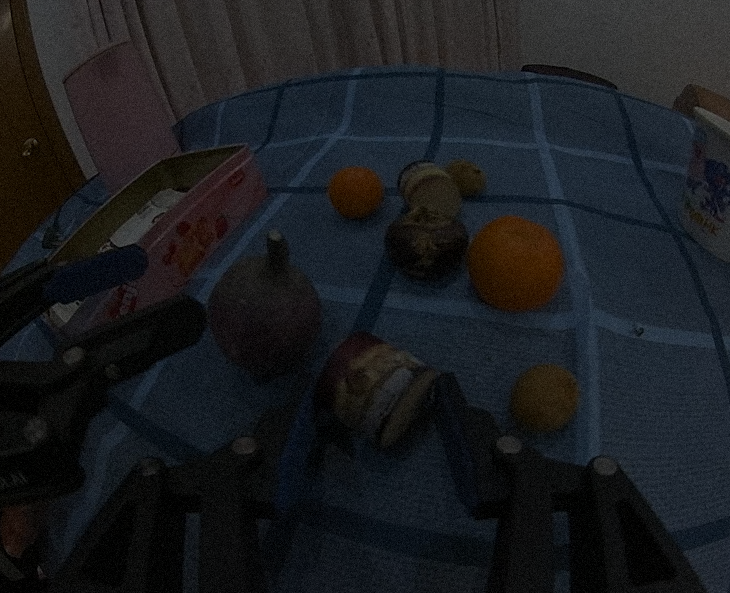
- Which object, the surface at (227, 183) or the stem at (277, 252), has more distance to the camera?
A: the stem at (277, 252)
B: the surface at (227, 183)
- B
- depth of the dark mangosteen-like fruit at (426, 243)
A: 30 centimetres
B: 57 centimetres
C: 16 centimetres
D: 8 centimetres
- C
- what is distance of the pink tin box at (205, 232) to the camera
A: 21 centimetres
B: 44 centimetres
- A
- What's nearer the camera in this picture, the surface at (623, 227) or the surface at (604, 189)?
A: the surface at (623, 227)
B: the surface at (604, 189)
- A
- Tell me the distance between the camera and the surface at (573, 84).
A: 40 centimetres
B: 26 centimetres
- B
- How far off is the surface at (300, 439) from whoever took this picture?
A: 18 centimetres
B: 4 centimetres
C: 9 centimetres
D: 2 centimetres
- C
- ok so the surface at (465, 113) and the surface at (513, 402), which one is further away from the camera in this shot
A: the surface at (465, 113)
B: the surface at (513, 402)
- A
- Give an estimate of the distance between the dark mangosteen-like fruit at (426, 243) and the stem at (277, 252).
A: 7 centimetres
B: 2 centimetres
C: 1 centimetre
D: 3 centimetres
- A
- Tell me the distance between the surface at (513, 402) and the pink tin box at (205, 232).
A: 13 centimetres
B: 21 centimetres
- B
